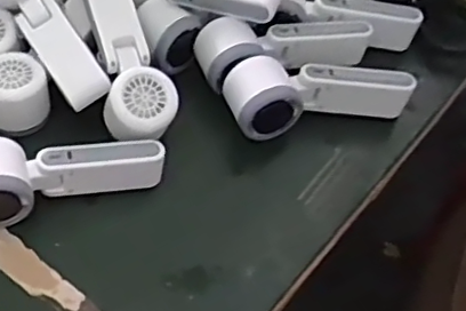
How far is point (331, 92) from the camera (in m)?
0.57
